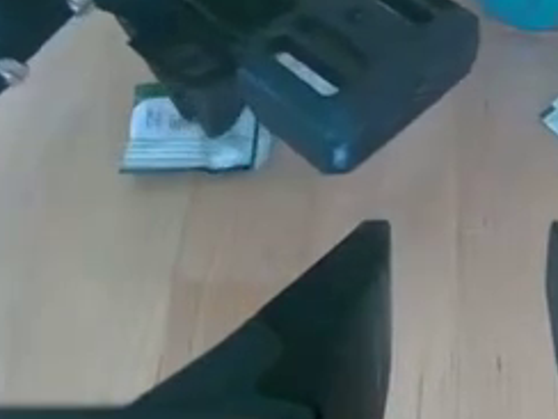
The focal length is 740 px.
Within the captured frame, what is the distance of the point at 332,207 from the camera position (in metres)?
0.26

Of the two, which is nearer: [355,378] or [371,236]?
[355,378]

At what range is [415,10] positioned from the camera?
0.18 meters

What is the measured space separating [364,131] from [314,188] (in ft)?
0.31

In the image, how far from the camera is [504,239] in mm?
239

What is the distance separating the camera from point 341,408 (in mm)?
67

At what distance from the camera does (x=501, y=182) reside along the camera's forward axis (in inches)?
9.75

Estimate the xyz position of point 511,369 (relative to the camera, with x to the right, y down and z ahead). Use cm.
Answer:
(7.1, 4.9, 22.2)

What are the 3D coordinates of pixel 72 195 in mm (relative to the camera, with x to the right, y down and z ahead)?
(-72, -6, 282)

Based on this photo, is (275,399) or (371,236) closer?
(275,399)

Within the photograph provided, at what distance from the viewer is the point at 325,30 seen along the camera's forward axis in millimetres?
178

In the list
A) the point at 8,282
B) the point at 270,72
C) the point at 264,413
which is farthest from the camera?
the point at 8,282

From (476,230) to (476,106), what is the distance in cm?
4.8

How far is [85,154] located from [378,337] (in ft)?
0.73

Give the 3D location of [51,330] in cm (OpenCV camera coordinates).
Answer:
(-7.2, 3.9, 26.2)

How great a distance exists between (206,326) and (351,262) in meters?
0.17

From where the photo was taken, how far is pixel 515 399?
21.8cm

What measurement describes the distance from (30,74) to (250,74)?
6.27 inches

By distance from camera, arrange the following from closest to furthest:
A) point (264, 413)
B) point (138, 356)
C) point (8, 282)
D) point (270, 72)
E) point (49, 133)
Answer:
point (264, 413)
point (270, 72)
point (138, 356)
point (8, 282)
point (49, 133)

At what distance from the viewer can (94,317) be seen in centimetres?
26.0

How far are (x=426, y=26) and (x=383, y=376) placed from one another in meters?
0.10

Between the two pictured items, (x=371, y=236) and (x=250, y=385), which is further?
(x=371, y=236)

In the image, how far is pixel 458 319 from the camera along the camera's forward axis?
23.2 centimetres
